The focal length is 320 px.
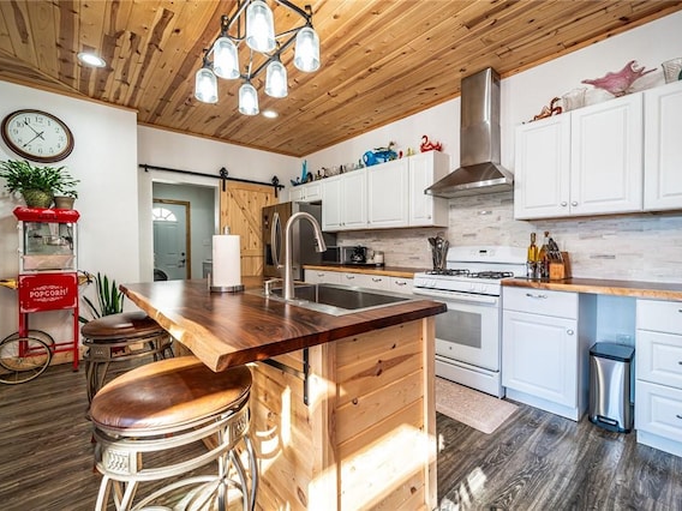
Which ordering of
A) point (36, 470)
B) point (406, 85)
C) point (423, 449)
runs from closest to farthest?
point (423, 449) < point (36, 470) < point (406, 85)

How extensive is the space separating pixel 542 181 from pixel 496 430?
1.87 metres

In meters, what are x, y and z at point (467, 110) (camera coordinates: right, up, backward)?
(1.23, 1.40, -3.06)

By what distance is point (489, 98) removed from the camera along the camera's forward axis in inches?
115

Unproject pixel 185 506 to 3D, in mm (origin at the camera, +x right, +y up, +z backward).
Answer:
(-692, -1122, -1433)

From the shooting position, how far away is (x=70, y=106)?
332 cm

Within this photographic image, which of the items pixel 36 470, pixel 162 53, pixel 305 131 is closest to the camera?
pixel 36 470

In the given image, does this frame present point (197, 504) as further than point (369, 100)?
No

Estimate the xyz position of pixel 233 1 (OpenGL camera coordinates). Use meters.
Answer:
(-0.67, 1.58, -1.99)

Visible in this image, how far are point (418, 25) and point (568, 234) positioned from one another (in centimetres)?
201

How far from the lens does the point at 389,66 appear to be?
2770mm

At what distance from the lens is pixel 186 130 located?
435 cm

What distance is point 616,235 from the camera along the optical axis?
2384 millimetres

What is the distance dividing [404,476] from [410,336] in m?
0.56

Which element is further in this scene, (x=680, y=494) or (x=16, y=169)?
(x=16, y=169)

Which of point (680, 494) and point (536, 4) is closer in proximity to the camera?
point (680, 494)

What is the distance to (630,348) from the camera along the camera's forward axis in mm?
2221

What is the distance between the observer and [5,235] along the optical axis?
3024 millimetres

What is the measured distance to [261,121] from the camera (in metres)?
4.04

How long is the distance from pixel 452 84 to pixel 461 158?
0.74 metres

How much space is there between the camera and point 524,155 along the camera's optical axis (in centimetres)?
259

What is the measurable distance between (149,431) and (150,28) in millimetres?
2708

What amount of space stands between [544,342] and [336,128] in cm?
347
